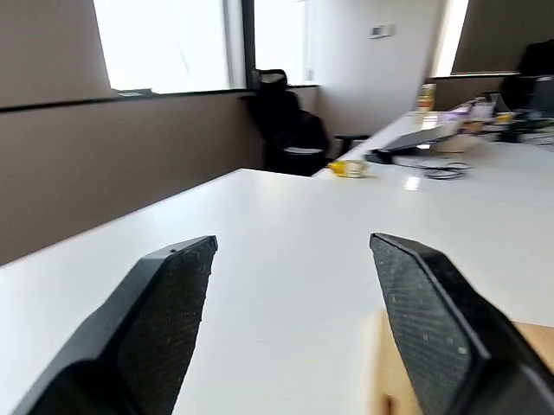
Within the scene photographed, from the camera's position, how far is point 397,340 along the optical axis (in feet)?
0.259

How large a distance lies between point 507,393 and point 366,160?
85.6 centimetres

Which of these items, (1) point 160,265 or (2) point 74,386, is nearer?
(2) point 74,386

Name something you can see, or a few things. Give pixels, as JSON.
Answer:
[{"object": "dark chair", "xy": [290, 130]}]

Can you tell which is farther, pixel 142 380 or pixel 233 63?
pixel 233 63

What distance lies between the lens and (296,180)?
0.681 m

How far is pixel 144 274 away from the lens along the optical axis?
0.066 meters

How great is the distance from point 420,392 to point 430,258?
0.034 metres

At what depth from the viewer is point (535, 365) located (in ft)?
0.141

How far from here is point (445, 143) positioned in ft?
2.912

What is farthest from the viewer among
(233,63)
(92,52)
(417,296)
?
(233,63)

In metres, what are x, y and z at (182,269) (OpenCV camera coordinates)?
(-0.029, 0.012, 0.073)

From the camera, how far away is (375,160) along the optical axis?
819mm

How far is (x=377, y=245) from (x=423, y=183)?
63.2 cm

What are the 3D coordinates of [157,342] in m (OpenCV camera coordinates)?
(-0.030, 0.027, 0.061)

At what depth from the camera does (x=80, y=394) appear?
4.6 cm

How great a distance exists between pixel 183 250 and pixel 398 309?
6.6 cm

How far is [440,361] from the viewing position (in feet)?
0.191
